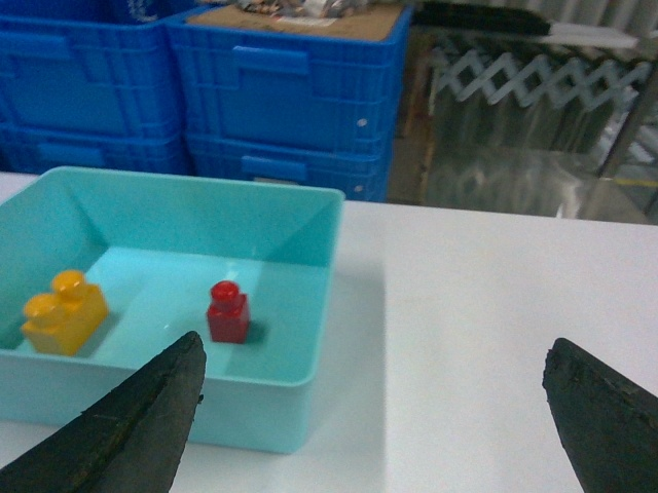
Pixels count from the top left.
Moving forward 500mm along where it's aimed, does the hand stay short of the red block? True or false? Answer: False
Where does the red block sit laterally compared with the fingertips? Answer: Left by 107mm
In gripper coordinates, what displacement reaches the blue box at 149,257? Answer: Left by 230mm, down by 173mm, forward by 340mm
